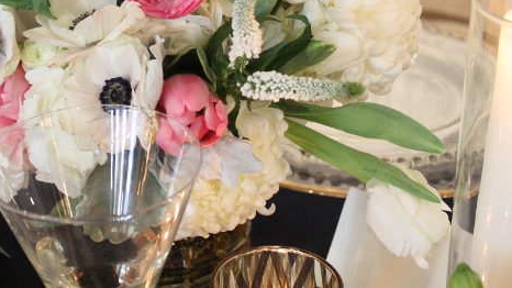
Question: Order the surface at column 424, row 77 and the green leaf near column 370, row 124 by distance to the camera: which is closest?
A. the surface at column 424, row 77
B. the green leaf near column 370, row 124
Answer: B.

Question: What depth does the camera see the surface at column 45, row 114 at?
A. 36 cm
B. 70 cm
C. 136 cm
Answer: B.

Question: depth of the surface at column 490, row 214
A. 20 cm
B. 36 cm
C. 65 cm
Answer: C.

